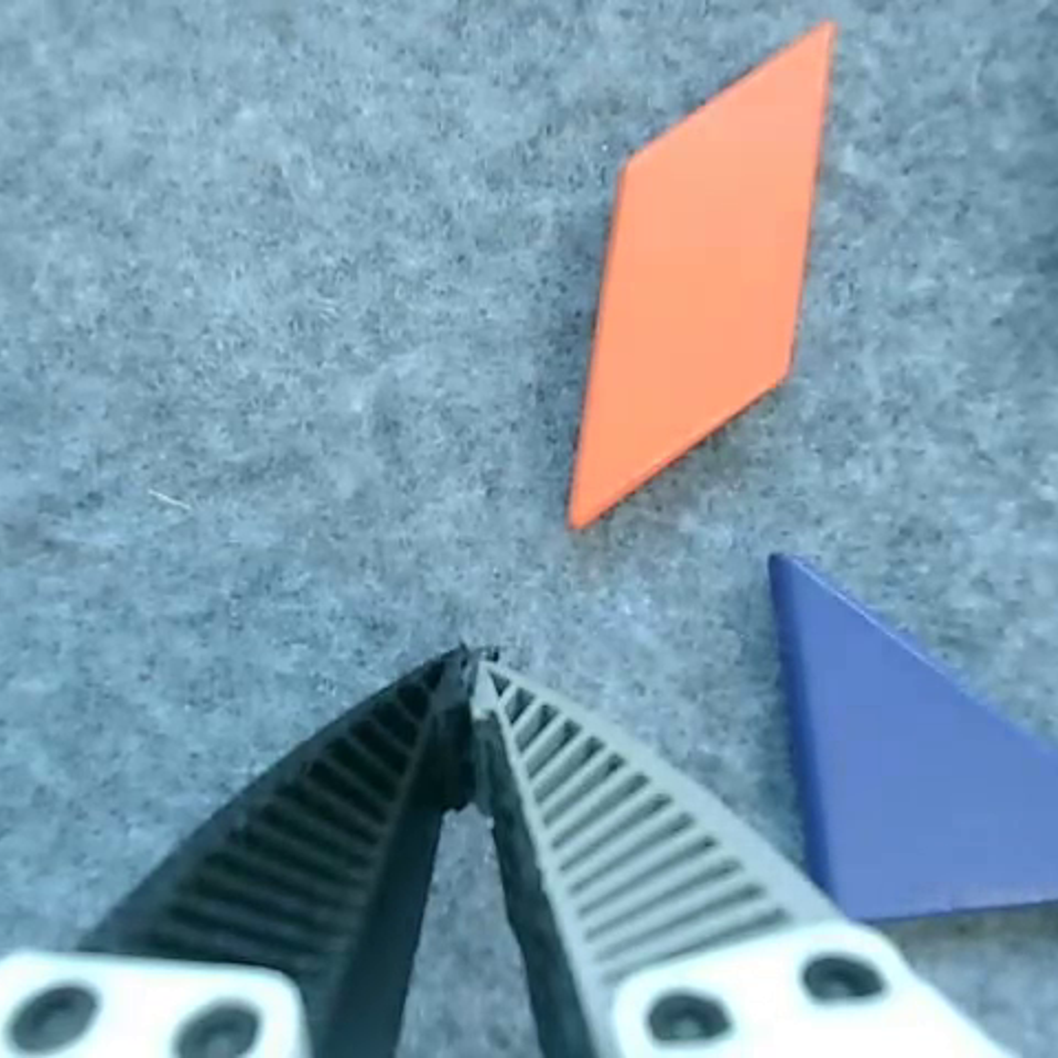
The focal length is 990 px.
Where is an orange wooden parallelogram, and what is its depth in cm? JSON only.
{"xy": [706, 265], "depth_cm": 12.6}
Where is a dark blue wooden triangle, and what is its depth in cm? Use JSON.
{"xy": [937, 761], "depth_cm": 12.1}
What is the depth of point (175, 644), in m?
0.13
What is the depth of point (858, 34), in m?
0.14
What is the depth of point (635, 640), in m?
0.13
